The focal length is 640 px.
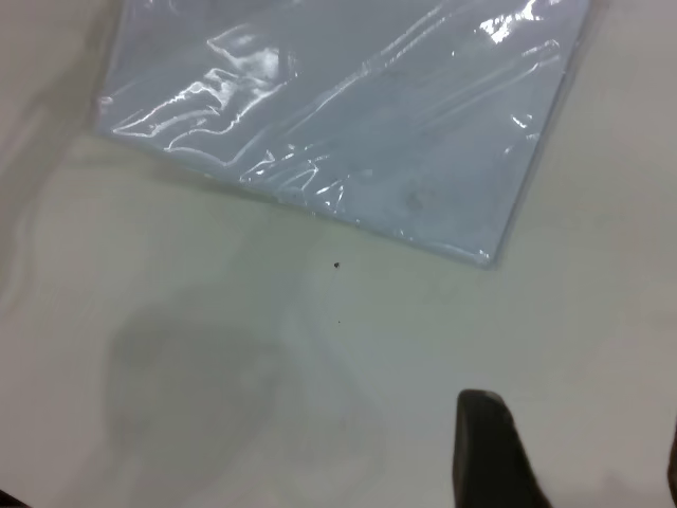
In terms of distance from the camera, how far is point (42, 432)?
47.8 centimetres

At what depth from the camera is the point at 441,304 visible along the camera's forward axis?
1.426ft

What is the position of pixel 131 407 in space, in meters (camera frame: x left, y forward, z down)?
(0.145, 0.467, 0.107)

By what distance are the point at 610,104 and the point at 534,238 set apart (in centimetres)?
11.2

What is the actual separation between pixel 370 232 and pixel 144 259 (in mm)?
181

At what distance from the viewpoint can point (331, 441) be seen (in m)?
0.42

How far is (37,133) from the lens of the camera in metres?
0.57

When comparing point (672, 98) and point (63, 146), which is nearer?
point (672, 98)

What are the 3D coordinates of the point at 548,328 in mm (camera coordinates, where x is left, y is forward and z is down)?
(-138, 413, 44)

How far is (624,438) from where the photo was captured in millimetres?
382

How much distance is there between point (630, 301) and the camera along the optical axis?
0.41 m

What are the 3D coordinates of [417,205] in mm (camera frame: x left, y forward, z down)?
(-61, 462, -39)

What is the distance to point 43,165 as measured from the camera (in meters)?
0.56

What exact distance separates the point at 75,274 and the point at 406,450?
0.30 meters

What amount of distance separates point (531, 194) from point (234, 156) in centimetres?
22.6

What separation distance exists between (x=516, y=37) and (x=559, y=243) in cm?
16.4

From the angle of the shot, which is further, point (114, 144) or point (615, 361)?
point (114, 144)

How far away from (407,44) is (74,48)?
12.42 inches

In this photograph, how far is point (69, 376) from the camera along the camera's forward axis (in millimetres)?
488

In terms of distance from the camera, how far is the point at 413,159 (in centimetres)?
47.4

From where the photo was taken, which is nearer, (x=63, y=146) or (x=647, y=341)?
(x=647, y=341)
